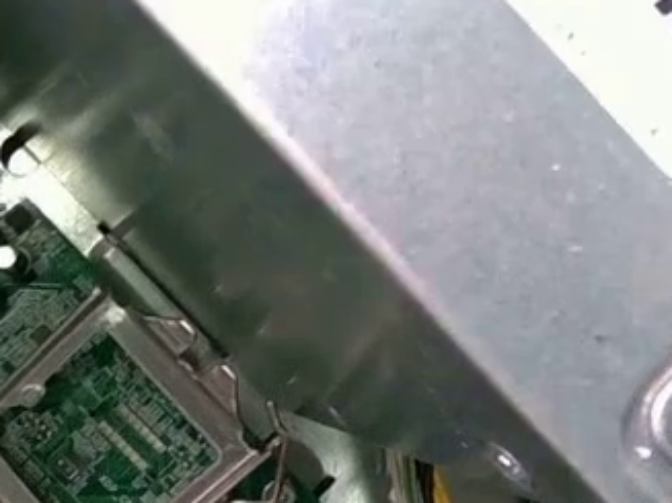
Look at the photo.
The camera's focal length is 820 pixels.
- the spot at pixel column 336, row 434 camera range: 0.20 m
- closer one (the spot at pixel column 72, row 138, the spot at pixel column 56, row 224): the spot at pixel column 72, row 138
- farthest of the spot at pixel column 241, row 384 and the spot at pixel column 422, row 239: the spot at pixel column 241, row 384
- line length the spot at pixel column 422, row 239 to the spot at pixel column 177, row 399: 0.14 m
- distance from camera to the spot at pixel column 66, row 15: 0.07 m
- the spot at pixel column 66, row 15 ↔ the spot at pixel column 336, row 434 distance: 0.15 m
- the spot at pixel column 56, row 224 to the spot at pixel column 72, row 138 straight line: 0.07 m
